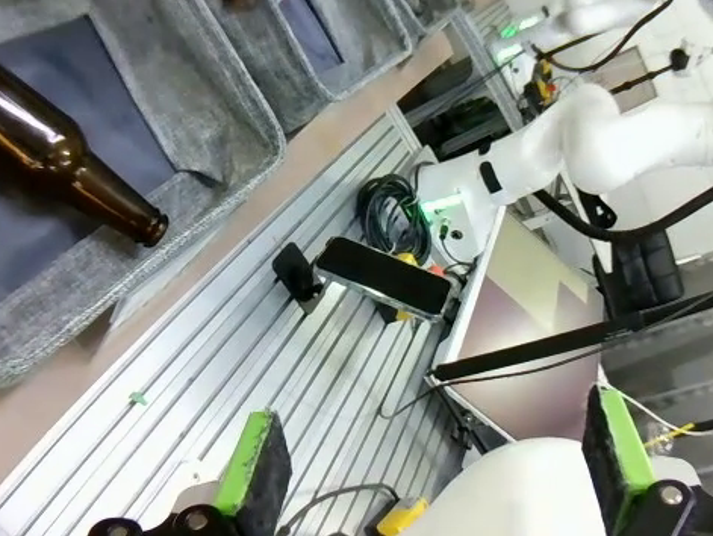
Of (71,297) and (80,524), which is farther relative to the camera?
(80,524)

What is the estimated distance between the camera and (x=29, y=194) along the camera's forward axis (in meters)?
0.307

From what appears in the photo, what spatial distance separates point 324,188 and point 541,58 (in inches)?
58.38

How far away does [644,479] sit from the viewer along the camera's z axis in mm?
96

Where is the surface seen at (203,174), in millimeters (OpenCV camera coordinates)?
(-121, -74, 419)

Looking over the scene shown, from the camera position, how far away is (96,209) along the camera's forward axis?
12.67 inches

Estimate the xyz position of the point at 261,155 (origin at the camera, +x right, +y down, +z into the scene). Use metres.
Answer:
(-0.073, -0.087, 0.412)

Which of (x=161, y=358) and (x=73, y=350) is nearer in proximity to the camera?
(x=73, y=350)

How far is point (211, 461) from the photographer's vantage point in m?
0.522

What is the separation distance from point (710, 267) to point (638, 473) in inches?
162.65

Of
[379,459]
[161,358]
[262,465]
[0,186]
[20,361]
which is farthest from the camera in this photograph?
[379,459]

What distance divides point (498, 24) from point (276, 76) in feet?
6.348

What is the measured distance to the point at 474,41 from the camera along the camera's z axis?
5.775 ft

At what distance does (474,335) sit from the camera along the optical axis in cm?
91.7

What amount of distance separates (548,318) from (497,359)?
1.664 ft

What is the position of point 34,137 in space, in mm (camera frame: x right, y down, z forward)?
(-188, -77, 277)

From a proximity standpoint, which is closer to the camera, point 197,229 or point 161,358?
point 197,229

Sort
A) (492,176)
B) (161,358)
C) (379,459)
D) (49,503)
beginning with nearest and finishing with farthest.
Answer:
(49,503)
(161,358)
(379,459)
(492,176)

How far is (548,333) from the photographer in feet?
3.518

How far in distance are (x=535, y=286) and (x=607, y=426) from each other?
1059mm

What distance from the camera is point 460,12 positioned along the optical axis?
1.720m

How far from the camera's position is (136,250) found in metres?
0.358

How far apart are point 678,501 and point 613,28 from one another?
6.757 feet
